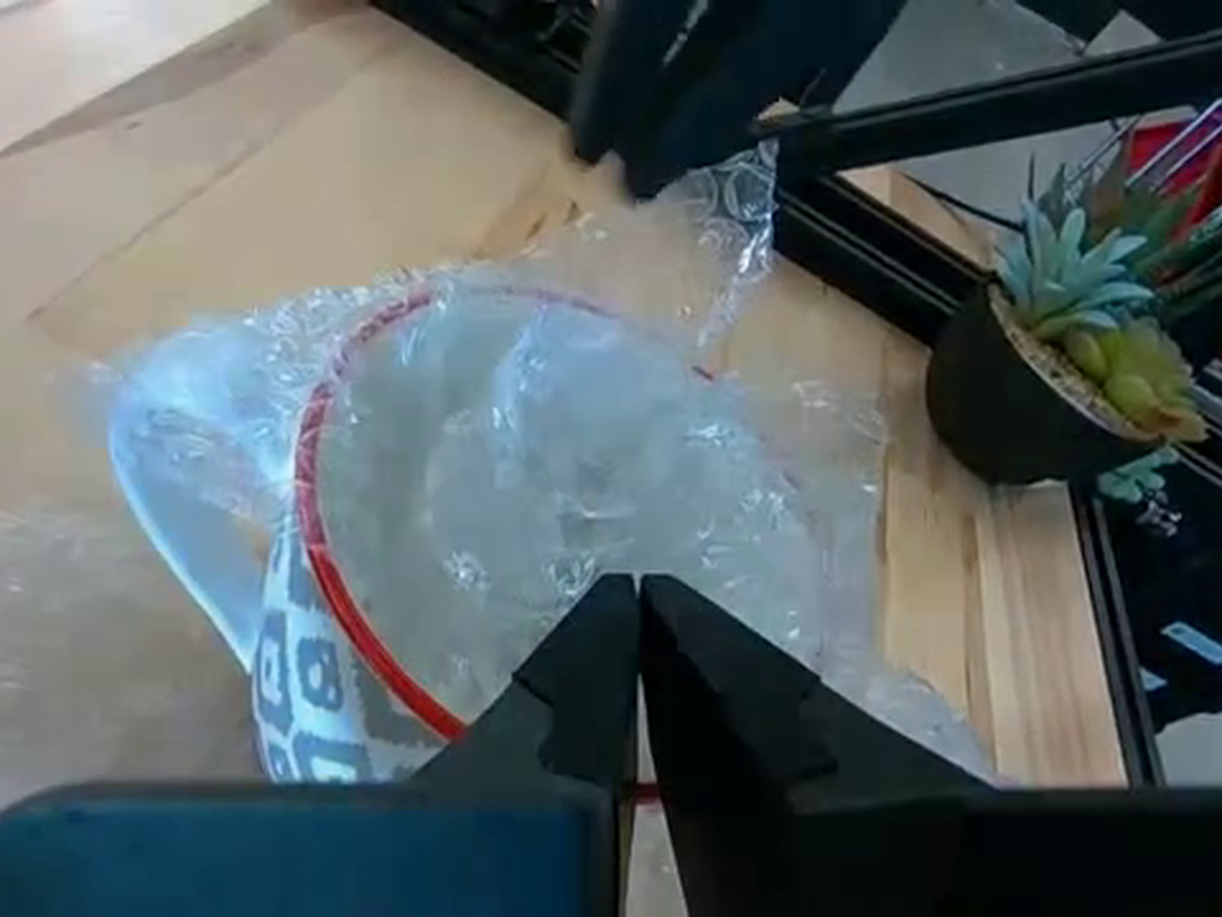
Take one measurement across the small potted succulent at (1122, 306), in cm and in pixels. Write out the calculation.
Physical span ≈ 13.9 cm
Edge pixels: (1009, 483), (1196, 194)
Span in pixels = √((1196 − 1009)² + (483 − 194)²) = 344 px
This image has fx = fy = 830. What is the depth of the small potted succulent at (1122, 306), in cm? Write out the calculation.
Distance = focal length × physical span / span in pixels = 830 × 13.9 / 344 = 33.5 cm
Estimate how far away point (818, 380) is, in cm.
36.1
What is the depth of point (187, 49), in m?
0.305
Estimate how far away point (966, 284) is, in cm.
42.2
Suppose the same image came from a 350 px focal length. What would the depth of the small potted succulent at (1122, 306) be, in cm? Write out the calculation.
Distance = focal length × physical span / span in pixels = 350 × 13.9 / 344 = 14.1 cm
